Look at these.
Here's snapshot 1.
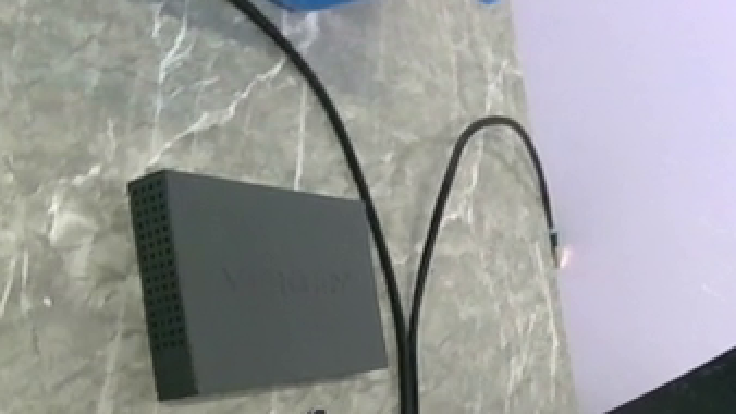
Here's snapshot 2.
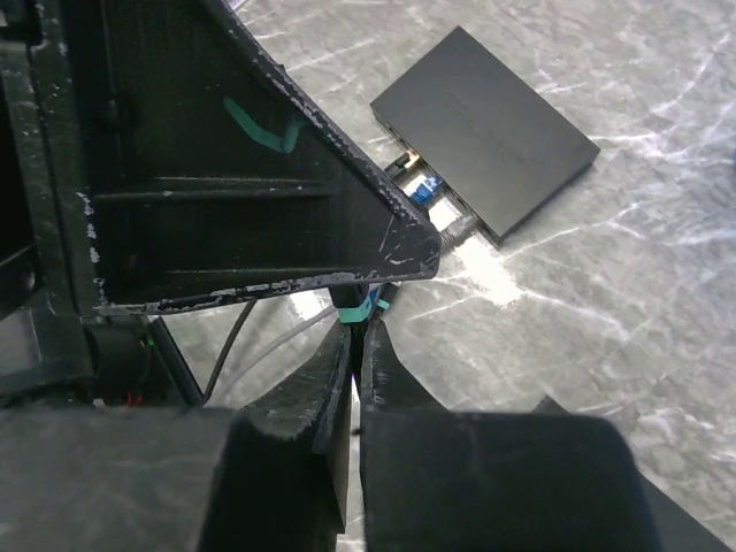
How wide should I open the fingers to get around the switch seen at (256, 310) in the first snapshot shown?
Roughly 3.9 inches
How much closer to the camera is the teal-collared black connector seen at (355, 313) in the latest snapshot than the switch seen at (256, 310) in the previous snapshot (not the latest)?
10.9 inches
